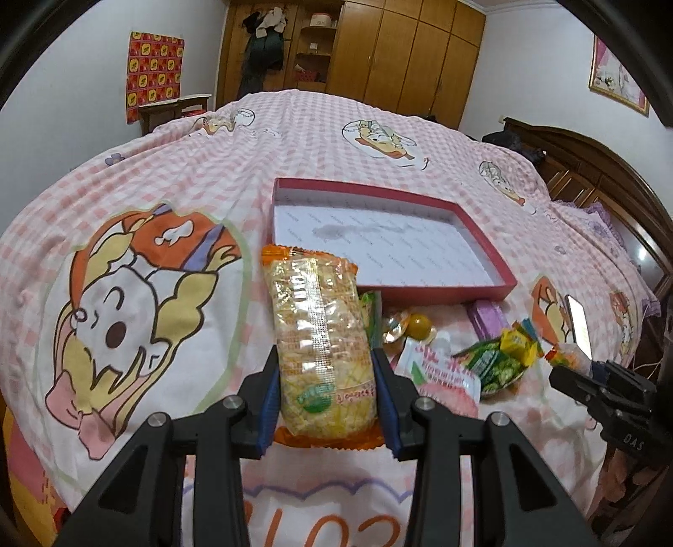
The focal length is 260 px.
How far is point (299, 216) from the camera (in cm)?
29.4
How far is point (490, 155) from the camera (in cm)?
90.0
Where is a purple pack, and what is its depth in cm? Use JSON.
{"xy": [488, 317], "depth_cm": 23.3}
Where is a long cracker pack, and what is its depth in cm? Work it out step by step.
Location: (315, 333)
Edge pixels: (277, 349), (370, 343)
Size in pixels = sqrt((370 - 277)^2 + (349 - 343)^2) = 93 px
Actual size: about 3.9 cm
Distance from the camera = focal length * actual size / size in pixels = 260 * 3.9 / 93 = 10.9 cm
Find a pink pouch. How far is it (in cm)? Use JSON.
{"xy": [446, 374], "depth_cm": 16.4}
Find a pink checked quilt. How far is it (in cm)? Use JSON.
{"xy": [176, 168], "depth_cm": 33.9}
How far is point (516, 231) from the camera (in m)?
0.464
